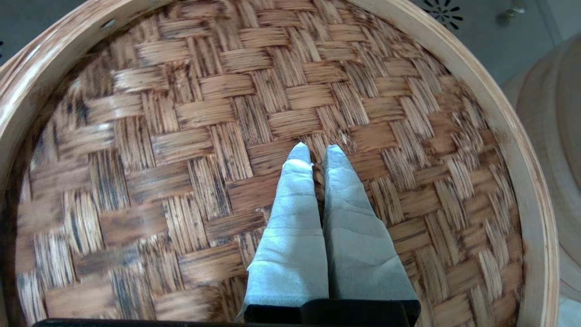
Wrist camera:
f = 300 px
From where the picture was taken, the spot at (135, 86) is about 13.5 cm away.
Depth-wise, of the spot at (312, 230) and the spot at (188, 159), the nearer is the spot at (312, 230).
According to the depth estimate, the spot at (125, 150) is 12.5 cm from the camera.
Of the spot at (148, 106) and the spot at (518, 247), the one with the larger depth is the spot at (518, 247).
